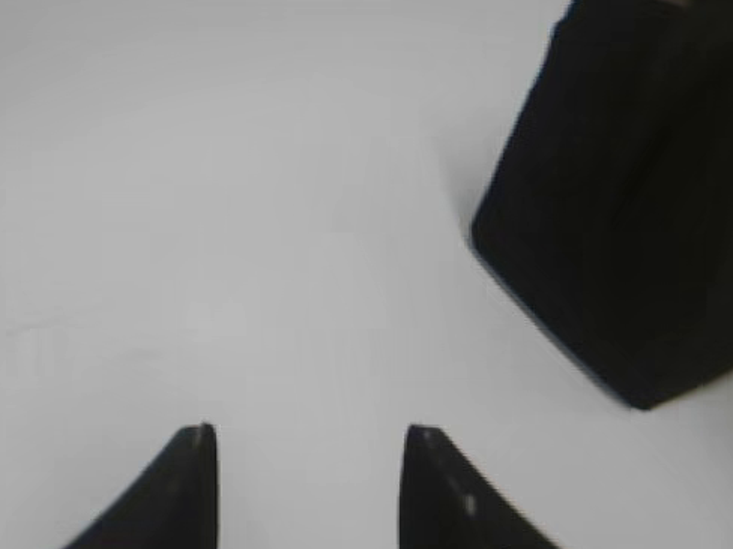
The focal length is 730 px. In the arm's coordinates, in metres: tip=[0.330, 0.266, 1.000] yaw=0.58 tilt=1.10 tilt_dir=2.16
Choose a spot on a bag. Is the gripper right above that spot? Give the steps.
Bag: pixel (655, 200)
Going straight down, the gripper lands: below the image
Offset right in the image ≈ 0.164 m
Offset up in the image ≈ 0.214 m
Image right, in the arm's axes = (cos(yaw), sin(yaw)) = (cos(0.58), sin(0.58)) = (0.836, 0.548)
Image up, in the arm's axes = (-sin(yaw), cos(yaw)) = (-0.548, 0.836)
Move = offset right × image right + offset up × image up = 0.164 × (0.836, 0.548) + 0.214 × (-0.548, 0.836) = (0.020, 0.269) m
Target = tip + move = (0.330, 0.266) + (0.020, 0.269) = (0.350, 0.535) m
Distance to move = √(0.020² + 0.269²) = 0.270 m
Lined up (within 0.02 m)? 0.270 ≥ 0.02, so no
